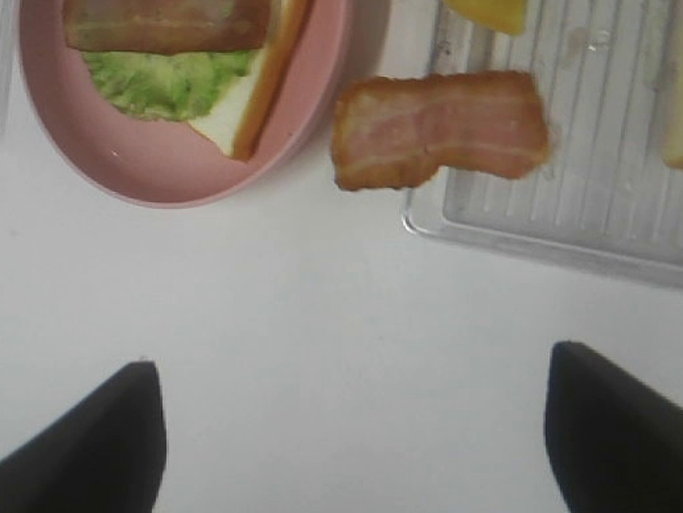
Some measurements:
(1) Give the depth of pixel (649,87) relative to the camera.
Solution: Looks like 29.1 centimetres.
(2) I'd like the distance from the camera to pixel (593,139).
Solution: Estimated at 30.0 centimetres.
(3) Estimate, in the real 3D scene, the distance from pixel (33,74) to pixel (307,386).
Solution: roughly 23.5 centimetres
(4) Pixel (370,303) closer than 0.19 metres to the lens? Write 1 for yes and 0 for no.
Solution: 0
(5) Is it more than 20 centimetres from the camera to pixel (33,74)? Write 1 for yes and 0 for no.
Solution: 1
